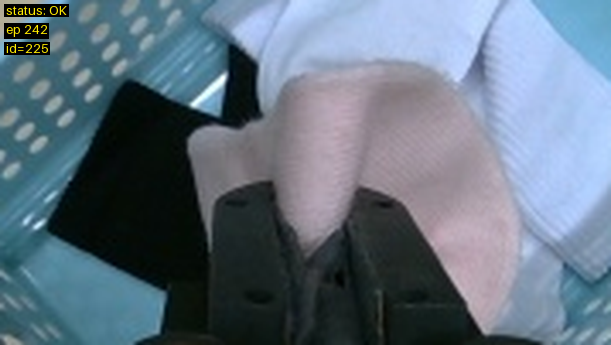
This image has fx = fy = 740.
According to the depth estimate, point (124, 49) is 11.3 in from the camera.
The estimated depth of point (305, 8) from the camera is 12.0 in.
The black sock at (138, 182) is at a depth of 11.7 in.
